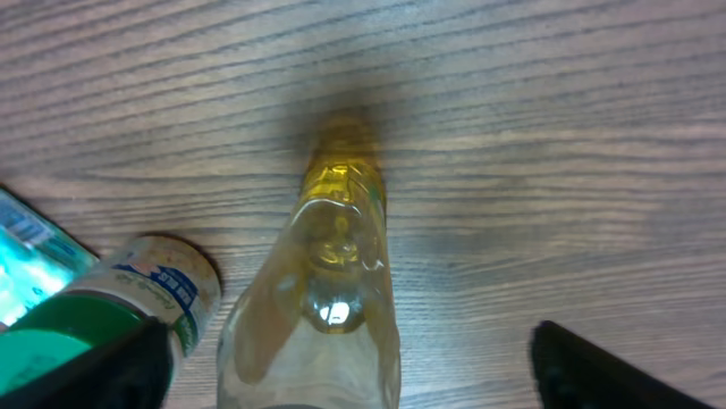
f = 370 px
If an ultrasonic sensor beside the lens pinged both, which echo would return first: the yellow bottle @ <313, 273> or the teal packet @ <47, 260>?
Answer: the yellow bottle
To tow the teal packet @ <47, 260> closer to the centre of the photo, which side of it should the rope be tied to, left or right?
Answer: right
Hand placement for shoving the teal packet @ <47, 260> away from the gripper: left or right side of it, from the camera's view?
Answer: right
